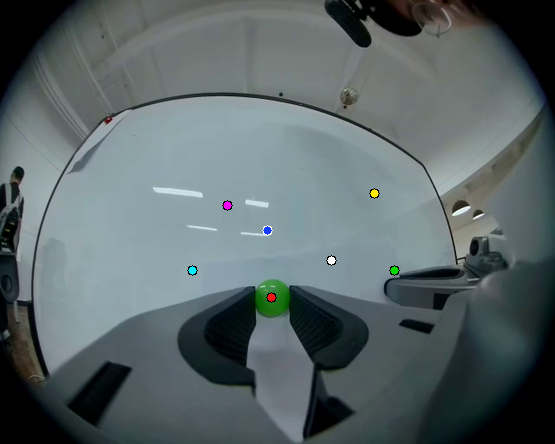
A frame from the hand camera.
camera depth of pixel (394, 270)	13.9 centimetres
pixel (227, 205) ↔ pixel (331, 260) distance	12.2 centimetres
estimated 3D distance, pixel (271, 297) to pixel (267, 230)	6.2 centimetres
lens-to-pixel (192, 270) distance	10.1 centimetres
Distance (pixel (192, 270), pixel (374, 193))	25.9 centimetres
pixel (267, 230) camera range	12.7 centimetres
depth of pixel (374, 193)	17.9 centimetres
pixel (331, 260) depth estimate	12.8 centimetres
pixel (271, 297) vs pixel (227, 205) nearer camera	pixel (271, 297)
